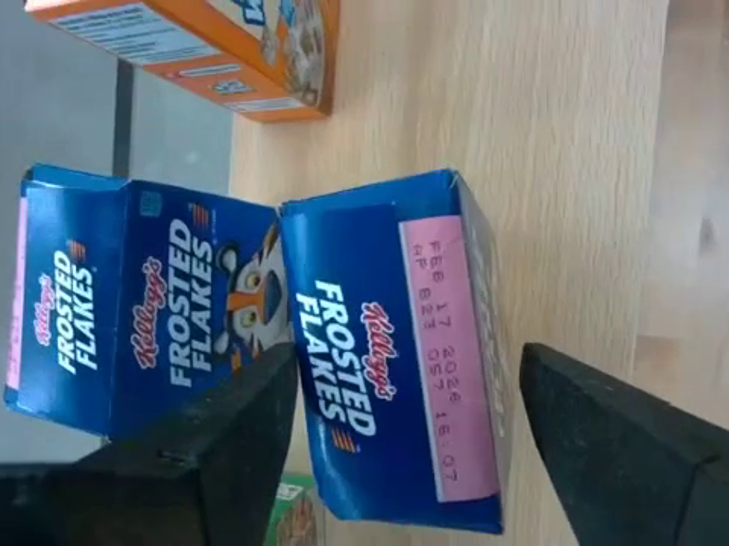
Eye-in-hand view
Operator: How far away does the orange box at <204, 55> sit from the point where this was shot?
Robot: 16.5 cm
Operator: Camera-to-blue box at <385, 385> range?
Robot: 9.8 cm
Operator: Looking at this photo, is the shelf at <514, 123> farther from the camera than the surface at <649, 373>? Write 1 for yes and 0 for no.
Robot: 0
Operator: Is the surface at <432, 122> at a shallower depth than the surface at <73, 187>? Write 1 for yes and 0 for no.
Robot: 0
